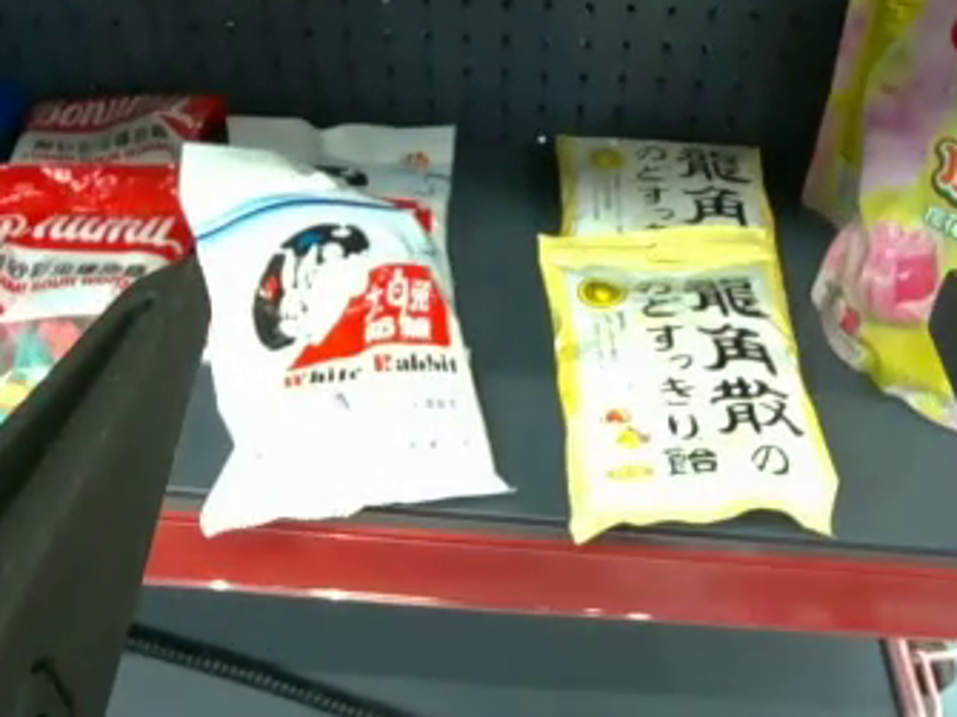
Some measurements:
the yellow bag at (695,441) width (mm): 121
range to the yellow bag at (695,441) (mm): 447
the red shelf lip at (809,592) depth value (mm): 439
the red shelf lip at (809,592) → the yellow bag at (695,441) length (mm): 87
